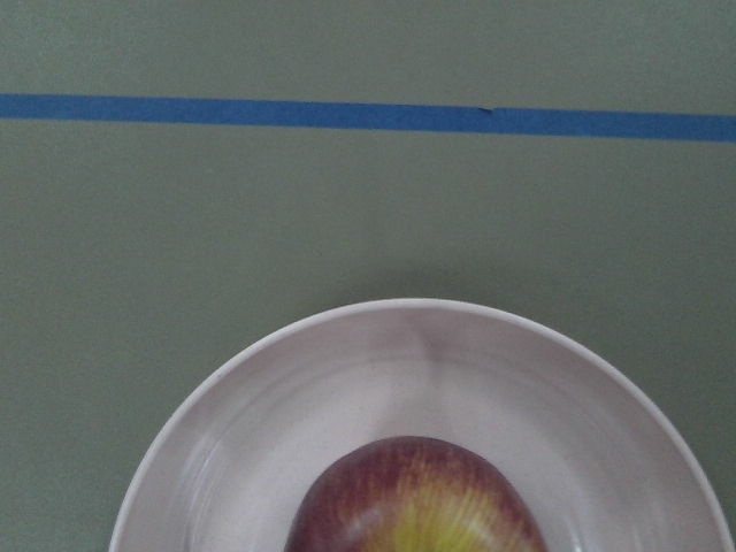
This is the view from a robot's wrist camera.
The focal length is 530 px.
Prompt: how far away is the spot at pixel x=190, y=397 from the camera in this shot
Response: ~172 mm

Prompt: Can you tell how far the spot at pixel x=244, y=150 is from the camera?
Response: ~205 mm

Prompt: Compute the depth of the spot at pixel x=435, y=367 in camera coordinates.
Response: ~186 mm

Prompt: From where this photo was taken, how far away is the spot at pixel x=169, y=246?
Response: ~204 mm

